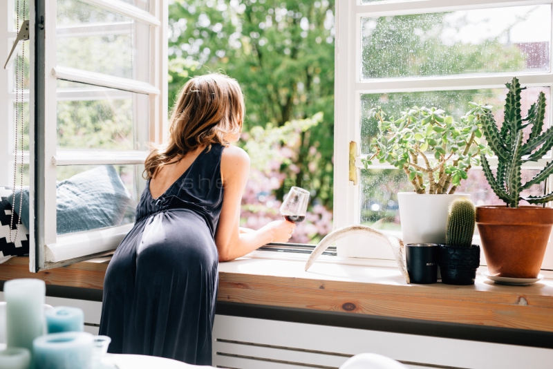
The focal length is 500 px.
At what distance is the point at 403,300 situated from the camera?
148 centimetres

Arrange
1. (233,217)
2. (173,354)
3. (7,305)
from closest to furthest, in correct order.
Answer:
1. (7,305)
2. (173,354)
3. (233,217)

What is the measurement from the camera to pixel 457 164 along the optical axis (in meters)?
1.57

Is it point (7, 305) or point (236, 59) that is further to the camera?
point (236, 59)

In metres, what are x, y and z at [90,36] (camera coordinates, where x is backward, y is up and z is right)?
(-1.78, 0.53, -0.66)

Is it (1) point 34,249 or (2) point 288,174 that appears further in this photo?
(2) point 288,174

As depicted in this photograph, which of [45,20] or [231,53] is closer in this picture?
[45,20]

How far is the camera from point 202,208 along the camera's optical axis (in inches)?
66.7

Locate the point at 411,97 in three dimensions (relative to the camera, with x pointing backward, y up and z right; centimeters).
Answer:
(-182, 32, 49)

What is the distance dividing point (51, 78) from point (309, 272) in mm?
1043

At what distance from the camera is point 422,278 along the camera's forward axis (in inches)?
58.9

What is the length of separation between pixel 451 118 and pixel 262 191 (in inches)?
169

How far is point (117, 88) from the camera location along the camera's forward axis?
1.92 m

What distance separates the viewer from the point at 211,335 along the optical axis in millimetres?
1634

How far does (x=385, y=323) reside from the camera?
5.47 ft

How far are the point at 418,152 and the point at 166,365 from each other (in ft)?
3.61

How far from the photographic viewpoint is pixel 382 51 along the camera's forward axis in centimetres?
186

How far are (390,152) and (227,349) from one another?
865 millimetres

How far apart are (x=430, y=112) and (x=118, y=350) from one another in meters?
1.22

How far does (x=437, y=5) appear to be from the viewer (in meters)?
1.75

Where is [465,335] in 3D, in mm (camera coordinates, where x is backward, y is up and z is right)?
(-1571, -475, 594)

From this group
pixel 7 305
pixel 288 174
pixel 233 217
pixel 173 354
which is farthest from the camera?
pixel 288 174

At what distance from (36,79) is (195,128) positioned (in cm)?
53
